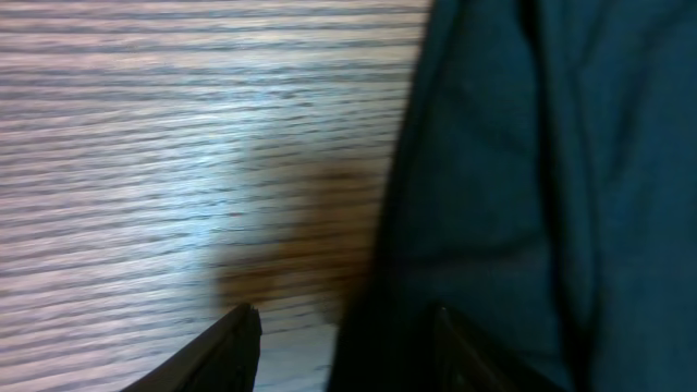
**Question:** What's the distance to pixel (41, 327) from the camera position? No need to be exact.
**Answer:** 0.10 m from the camera.

**Question:** Quick one: depth of pixel (227, 259)? No need to be exact.
**Answer:** It's roughly 0.11 m from the lens.

**Question:** In this picture, how far from the camera is pixel (529, 103)? No need to be exact.
**Answer:** Somewhere near 0.11 m.

